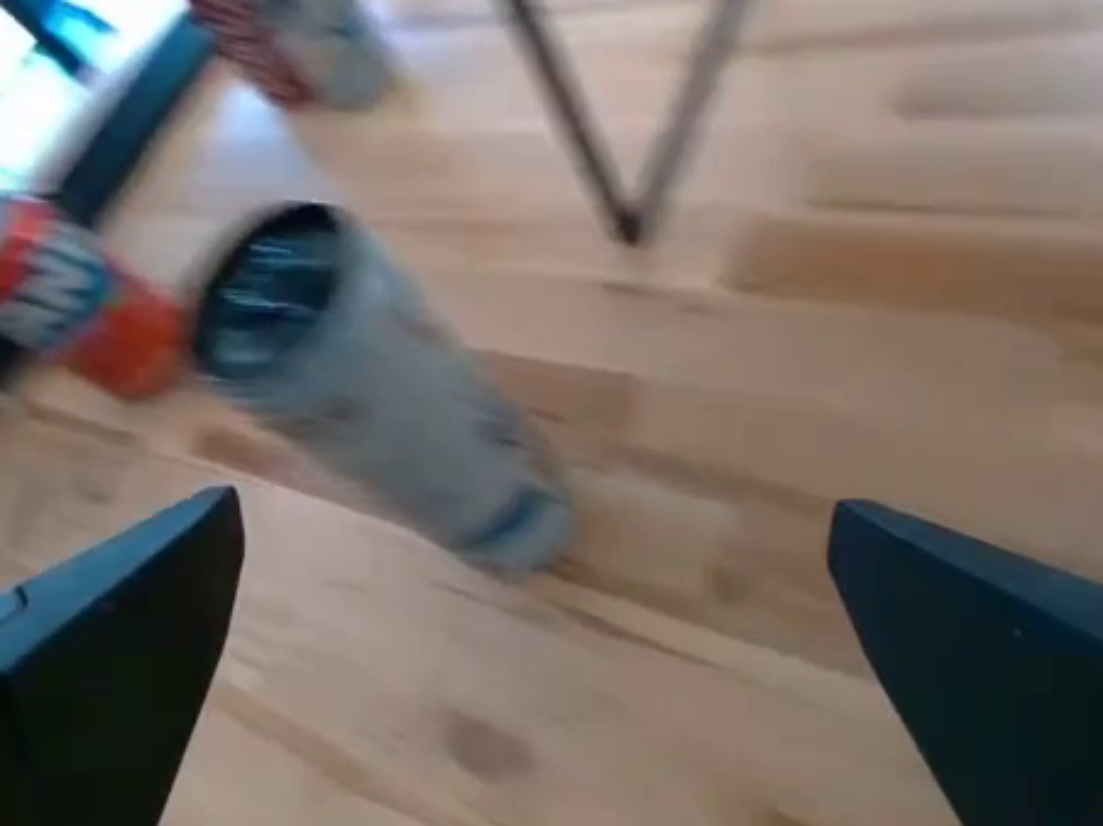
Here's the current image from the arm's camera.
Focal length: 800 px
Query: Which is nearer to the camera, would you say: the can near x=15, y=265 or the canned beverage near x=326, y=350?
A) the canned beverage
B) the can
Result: A) the canned beverage
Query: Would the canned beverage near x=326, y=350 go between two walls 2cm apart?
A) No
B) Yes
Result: A) No
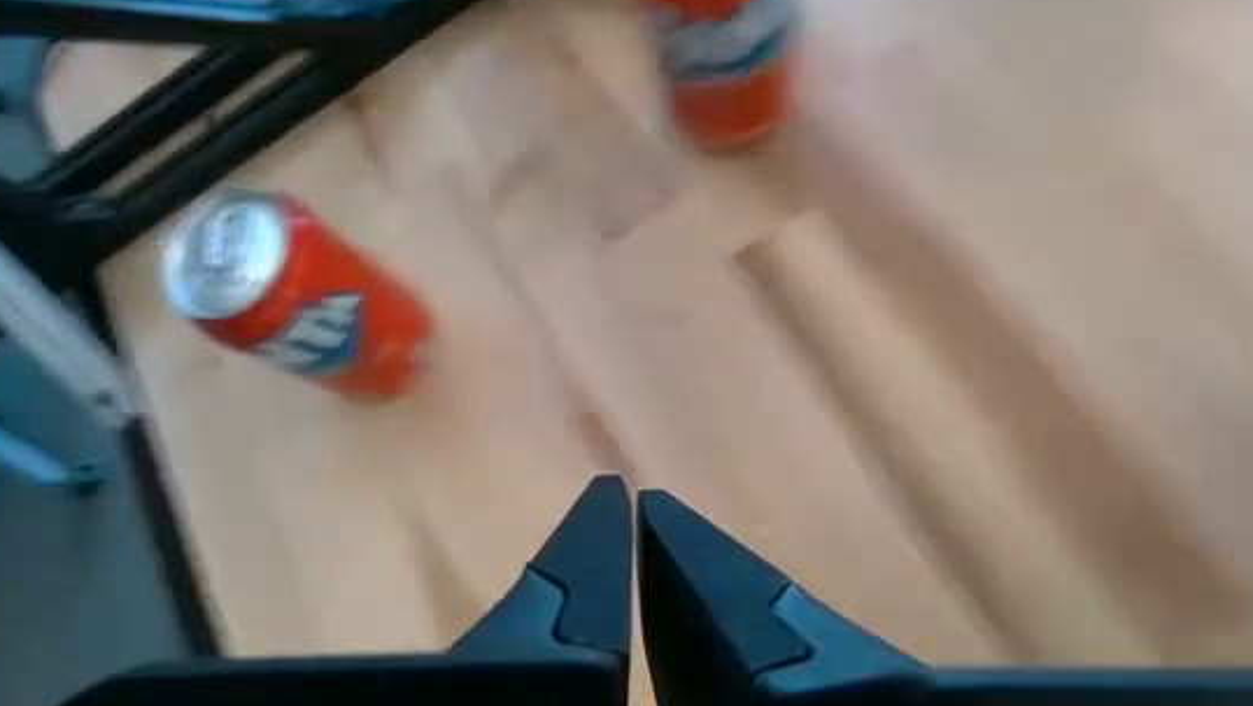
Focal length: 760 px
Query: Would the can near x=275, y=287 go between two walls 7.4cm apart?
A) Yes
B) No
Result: A) Yes
